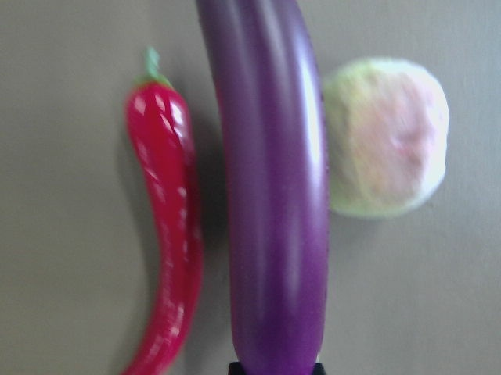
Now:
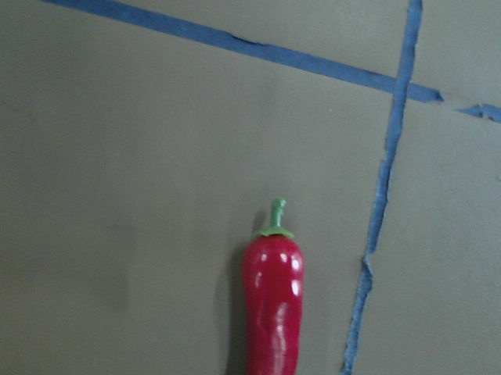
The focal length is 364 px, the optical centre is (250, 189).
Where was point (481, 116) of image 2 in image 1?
out of view
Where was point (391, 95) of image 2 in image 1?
out of view
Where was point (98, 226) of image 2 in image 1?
[3, 127]
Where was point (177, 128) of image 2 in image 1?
[62, 26]
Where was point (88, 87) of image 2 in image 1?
out of view
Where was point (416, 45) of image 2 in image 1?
out of view
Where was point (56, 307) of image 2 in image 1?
out of view
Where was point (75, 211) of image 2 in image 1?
out of view
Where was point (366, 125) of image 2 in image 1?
out of view
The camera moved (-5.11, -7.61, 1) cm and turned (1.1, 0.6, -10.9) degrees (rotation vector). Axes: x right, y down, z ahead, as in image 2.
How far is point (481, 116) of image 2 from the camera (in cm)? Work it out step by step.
Match in image 1: out of view, so can't triangulate
Estimated depth ≈ 23.7 cm
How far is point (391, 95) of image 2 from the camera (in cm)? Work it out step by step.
Match in image 1: out of view, so can't triangulate
Estimated depth ≈ 22.5 cm
